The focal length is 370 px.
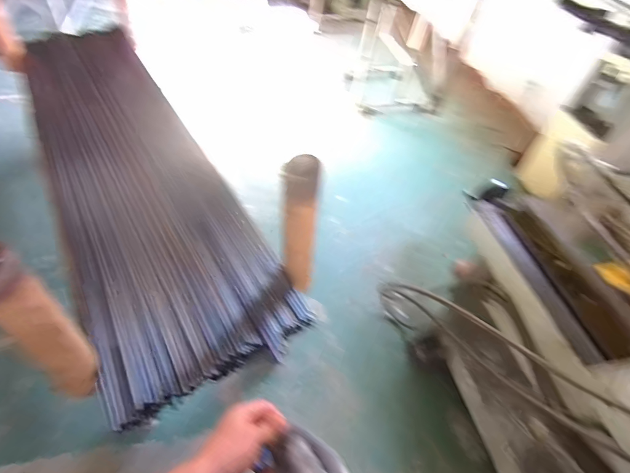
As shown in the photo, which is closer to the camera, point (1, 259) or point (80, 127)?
point (1, 259)

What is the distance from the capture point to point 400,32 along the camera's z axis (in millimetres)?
2482

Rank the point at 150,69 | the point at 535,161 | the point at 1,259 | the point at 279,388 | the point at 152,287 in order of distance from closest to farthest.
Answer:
the point at 1,259, the point at 152,287, the point at 279,388, the point at 150,69, the point at 535,161

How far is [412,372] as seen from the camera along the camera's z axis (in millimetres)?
1600

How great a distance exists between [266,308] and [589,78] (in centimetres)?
217.1

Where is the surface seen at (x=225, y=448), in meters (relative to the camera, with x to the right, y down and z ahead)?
(-0.116, 0.267, 0.464)

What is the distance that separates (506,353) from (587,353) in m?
0.302

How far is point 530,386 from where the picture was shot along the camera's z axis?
1.269 metres

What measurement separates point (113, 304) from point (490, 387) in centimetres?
129.9

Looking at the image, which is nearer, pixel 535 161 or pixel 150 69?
pixel 150 69

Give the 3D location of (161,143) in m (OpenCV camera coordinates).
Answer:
(-0.645, -0.387, 1.471)

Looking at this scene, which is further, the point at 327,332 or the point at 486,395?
the point at 327,332

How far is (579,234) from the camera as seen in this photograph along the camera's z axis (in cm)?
146.7

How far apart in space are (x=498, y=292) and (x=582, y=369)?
0.352 m

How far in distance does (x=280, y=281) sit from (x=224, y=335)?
0.222 metres

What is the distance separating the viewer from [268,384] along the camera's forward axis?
4.890 ft

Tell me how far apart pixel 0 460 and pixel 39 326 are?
3.714 ft

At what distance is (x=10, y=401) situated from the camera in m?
1.346

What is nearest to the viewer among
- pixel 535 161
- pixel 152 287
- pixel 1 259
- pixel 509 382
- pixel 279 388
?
pixel 1 259

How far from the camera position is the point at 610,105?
1987mm

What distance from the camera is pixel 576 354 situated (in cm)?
110.4

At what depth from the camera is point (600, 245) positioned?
1436mm

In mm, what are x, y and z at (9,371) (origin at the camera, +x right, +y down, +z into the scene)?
(-1228, 536, 1392)
